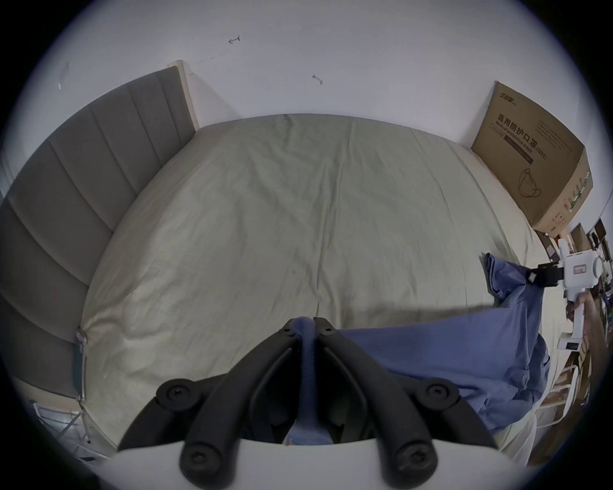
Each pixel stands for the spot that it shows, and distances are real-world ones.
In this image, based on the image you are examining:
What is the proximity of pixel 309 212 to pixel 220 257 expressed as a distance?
0.169 m

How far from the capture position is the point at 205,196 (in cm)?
35.0

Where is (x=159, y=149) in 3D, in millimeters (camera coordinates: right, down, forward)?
(-521, -342, 445)

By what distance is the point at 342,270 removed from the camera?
25.5cm

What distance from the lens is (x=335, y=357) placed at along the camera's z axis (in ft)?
0.232

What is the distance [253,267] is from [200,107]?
86.7 centimetres

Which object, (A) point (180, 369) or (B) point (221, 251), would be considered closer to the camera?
(A) point (180, 369)

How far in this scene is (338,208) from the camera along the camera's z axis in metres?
0.323

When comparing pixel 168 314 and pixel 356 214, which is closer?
pixel 168 314

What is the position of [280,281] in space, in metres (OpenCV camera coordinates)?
(-0.036, 0.050, 0.245)

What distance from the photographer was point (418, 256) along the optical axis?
26.8 centimetres

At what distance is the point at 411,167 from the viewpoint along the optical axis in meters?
0.423

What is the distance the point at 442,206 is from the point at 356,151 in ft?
0.886

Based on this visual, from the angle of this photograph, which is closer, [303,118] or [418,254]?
[418,254]

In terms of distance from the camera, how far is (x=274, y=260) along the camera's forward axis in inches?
10.36

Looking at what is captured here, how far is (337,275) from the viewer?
25.1 cm

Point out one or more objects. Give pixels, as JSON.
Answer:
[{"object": "shirt", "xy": [431, 351]}, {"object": "cardboard box", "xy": [537, 166]}]

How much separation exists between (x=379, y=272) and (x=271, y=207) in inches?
8.45
